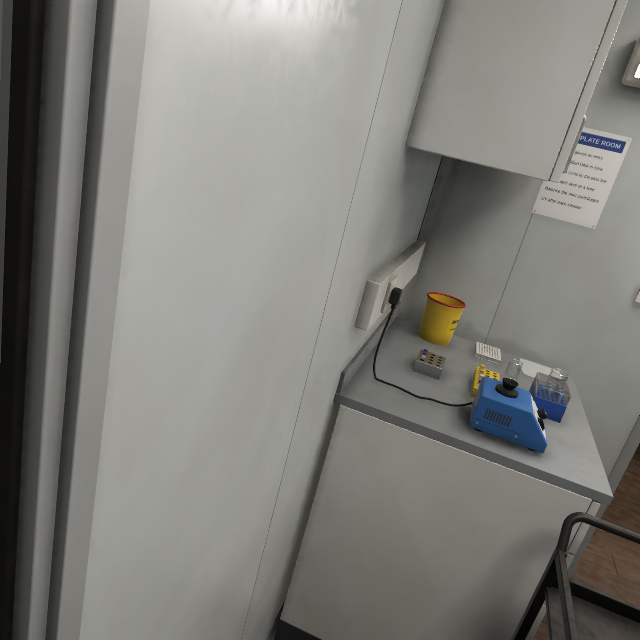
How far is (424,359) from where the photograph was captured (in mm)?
1579

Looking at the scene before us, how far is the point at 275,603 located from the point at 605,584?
58.69 inches

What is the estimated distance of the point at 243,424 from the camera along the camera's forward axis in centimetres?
70.6

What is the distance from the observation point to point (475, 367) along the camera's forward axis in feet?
5.645

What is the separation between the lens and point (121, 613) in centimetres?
53.1

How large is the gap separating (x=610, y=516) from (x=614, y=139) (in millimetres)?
1909

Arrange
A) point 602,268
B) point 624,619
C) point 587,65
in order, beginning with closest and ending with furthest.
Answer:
1. point 587,65
2. point 624,619
3. point 602,268

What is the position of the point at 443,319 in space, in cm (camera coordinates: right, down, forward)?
(41.6, -0.2, 180.0)

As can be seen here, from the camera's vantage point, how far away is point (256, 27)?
1.357ft

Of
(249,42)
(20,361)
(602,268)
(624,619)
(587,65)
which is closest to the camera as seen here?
(20,361)

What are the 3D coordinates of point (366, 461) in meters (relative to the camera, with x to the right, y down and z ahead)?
(0.117, 0.357, 1.346)

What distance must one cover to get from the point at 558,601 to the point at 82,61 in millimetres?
1226

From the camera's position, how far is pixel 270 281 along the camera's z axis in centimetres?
62.7

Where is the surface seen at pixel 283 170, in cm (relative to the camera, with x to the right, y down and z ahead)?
(-3.8, -15.6, 55.6)

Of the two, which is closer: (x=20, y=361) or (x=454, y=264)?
(x=20, y=361)

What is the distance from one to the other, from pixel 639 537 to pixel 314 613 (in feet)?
2.929

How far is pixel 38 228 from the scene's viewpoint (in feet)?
0.960

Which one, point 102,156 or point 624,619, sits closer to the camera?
point 102,156

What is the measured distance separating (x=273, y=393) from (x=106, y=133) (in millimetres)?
552

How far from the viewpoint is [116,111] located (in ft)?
0.948

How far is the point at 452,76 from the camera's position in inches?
42.15

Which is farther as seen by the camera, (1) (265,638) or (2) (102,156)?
(1) (265,638)

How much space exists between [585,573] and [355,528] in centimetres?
140.5
